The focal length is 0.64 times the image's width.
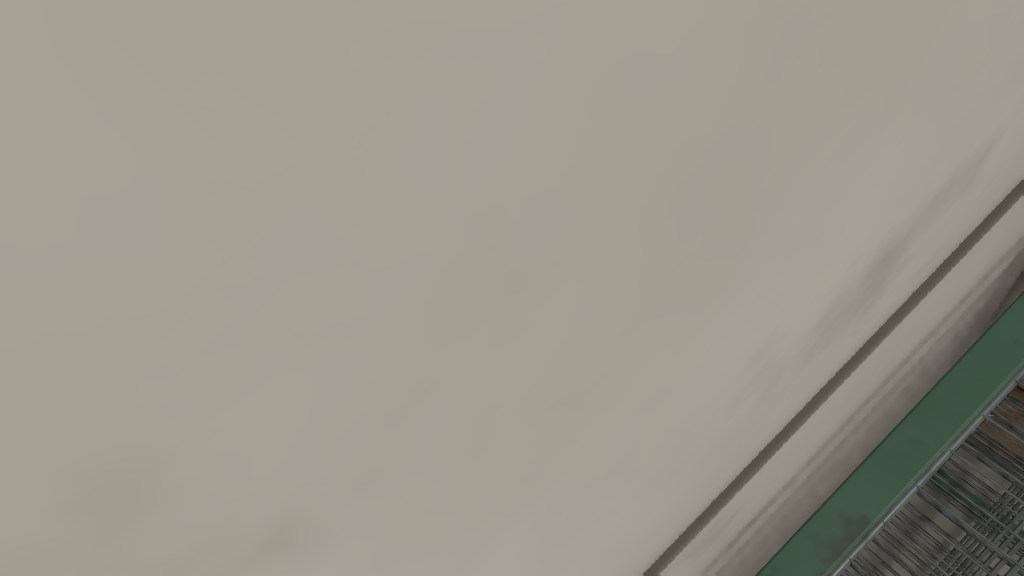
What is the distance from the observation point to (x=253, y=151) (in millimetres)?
88

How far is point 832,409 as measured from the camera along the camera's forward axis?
0.529 metres

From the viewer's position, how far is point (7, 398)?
8.6 cm

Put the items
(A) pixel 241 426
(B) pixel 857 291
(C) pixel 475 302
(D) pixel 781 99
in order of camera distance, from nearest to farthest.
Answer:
(A) pixel 241 426 < (C) pixel 475 302 < (D) pixel 781 99 < (B) pixel 857 291

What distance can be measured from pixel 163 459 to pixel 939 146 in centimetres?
31.5

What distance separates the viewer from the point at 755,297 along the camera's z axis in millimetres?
250

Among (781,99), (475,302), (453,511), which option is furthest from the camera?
(453,511)

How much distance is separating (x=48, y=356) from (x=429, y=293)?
0.061 m

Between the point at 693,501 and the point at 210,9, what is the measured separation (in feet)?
1.275

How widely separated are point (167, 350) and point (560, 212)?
0.257 ft

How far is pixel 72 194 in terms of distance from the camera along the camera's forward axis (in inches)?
3.02

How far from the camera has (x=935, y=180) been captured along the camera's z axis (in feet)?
1.037

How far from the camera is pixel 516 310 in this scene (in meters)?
0.151

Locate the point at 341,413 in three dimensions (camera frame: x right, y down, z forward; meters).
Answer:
(-0.034, 0.025, 0.132)

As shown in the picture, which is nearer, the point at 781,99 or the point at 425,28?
the point at 425,28

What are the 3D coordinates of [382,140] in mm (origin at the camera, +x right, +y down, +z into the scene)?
(-20, -22, 100)

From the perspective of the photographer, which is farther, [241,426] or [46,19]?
[241,426]

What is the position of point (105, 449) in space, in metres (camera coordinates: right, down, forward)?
(-0.062, 0.025, 0.101)

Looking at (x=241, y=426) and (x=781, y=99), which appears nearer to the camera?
(x=241, y=426)

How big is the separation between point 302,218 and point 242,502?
64 millimetres

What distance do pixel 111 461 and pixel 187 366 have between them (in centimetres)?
2.0

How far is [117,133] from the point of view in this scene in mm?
76

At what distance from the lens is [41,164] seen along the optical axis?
0.073 m
